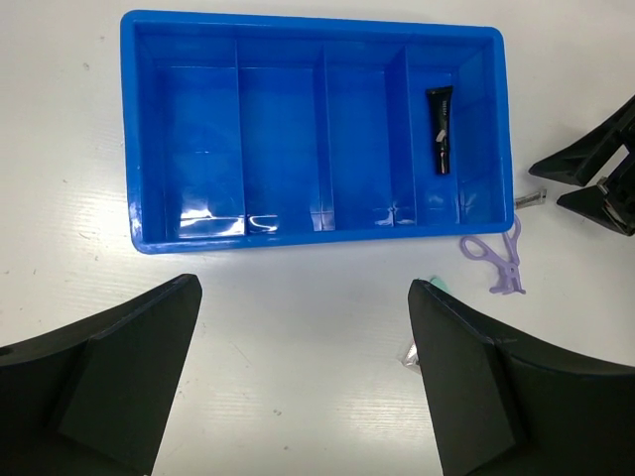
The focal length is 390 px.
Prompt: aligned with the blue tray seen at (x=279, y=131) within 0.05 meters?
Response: no

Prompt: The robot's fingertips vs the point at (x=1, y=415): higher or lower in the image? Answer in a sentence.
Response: The robot's fingertips are higher in the image.

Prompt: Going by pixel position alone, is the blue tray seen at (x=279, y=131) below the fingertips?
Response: No.

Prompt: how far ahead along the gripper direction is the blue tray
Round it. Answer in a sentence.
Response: Looking down the gripper's axis, the fingertips are behind the blue tray by 0.27 meters.

